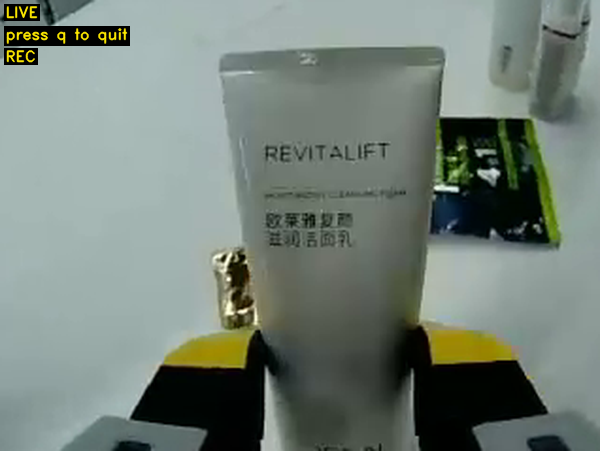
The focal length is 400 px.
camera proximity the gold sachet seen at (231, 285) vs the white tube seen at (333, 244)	The white tube.
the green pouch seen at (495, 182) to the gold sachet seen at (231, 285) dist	7 in.
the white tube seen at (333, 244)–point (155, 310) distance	8 in.
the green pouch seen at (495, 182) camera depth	10 in.
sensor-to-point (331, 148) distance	3 in.
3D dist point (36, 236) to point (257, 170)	13 in.
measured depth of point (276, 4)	20 in.
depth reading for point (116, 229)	12 in.
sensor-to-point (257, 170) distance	3 in.
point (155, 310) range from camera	10 in.
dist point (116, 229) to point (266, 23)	13 in.
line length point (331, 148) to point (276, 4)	21 in.
